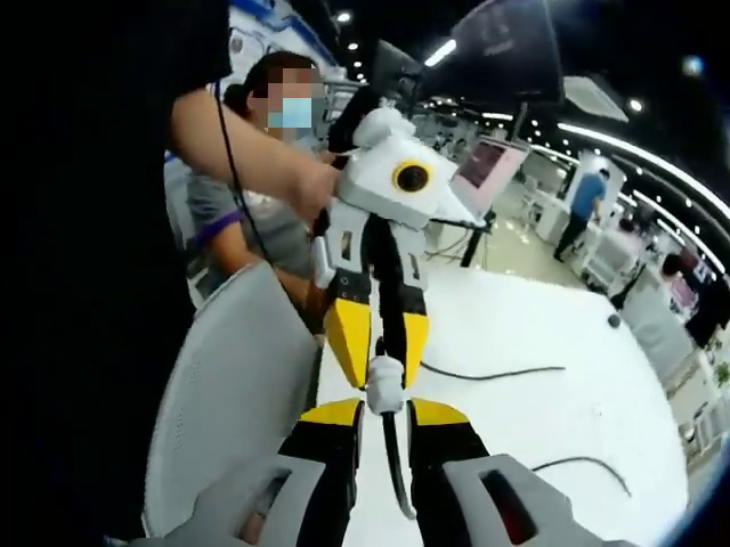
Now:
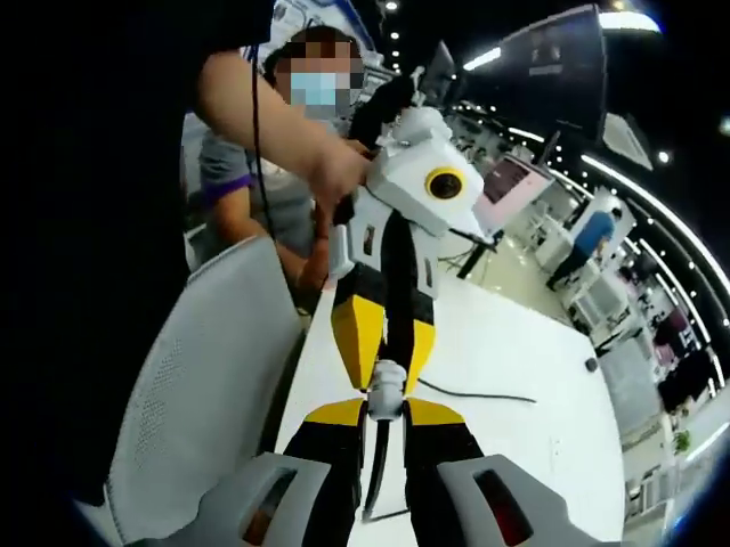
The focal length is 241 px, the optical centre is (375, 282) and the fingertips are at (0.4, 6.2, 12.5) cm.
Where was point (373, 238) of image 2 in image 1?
[351, 243]
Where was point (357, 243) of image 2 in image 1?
[335, 250]
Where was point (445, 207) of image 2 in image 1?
[418, 199]
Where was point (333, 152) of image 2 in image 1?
[305, 169]
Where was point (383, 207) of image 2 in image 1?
[359, 212]
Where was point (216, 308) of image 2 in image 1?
[226, 337]
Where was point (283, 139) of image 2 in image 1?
[257, 166]
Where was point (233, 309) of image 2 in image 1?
[243, 337]
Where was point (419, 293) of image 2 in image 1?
[406, 287]
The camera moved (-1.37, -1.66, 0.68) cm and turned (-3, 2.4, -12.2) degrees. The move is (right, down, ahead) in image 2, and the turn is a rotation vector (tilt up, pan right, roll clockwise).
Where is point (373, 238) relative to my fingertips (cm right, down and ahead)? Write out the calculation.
Match in image 1: (351, 243)
Lens distortion: small
With the camera's turn undone = (351, 243) rotated by (3, -2.4, 12.2) degrees = (351, 224)
Shift in x = 351 - 373 = -22 px
Pixels from centre = 351 - 375 = -24 px
Depth = (focal length × move right - pixels from centre × move ahead) / shift = (241 × (-1.37) - (-24) × 0.68) / (-22) = (-330.17 - (-16.32)) / (-22) = -313.85 / (-22) = 14.3 cm
Right of the camera = (x - centre x) × depth / focal length = (373 - 375) × 14.3 / 241 = -0.1 cm
Down from the camera = (y - centre y) × depth / focal length = (238 - 282) × 14.3 / 241 = -2.6 cm
Offset = (right, down, depth) - fingertips = (-0.1, -2.6, 14.3) - (0.4, 6.2, 12.5) = (-0.5, -8.8, 1.8) cm
Between the fingers? no
